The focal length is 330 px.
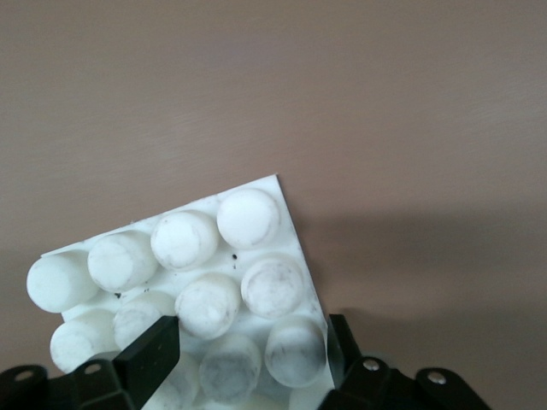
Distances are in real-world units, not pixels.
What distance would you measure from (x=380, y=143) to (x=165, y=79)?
11.1 cm

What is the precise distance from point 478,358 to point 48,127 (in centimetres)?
24.4

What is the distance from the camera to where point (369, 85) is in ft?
0.513

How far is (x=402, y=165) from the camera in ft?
0.513

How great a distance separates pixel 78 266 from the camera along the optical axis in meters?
0.158

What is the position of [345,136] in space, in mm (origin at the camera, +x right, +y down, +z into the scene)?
(34, -34, 158)

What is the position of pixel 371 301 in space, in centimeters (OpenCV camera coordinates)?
(4.6, 4.6, 16.0)

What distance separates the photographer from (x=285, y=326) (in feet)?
0.487

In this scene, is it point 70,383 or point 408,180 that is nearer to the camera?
point 70,383

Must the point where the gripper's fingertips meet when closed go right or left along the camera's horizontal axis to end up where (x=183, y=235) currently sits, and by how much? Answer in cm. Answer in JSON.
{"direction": "left", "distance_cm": 3.0}

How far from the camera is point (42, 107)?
17.1 cm

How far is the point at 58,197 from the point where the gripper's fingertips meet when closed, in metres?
0.122

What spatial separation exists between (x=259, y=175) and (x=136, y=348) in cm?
9.1

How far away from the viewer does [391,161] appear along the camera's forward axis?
0.157 metres

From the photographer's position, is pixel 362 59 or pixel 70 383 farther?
pixel 362 59

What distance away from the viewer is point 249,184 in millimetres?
163

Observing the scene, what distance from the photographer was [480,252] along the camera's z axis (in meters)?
0.154

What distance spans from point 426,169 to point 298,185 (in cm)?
6.0

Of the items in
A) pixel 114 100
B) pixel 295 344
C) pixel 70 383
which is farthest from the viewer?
pixel 114 100

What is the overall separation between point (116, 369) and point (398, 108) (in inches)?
6.16

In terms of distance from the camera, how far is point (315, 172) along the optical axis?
16.0 centimetres

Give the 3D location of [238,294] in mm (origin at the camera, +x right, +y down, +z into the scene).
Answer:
(-17, 41, 155)

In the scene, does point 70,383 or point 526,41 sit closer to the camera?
point 70,383

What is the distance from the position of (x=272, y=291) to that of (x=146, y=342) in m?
0.053

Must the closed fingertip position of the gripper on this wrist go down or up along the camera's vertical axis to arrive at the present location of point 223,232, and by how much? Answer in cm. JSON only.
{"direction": "up", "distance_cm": 4.8}

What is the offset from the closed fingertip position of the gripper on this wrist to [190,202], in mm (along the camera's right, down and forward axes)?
(-32, -62, 2)

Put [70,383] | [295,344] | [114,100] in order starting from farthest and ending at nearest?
[114,100] > [295,344] > [70,383]
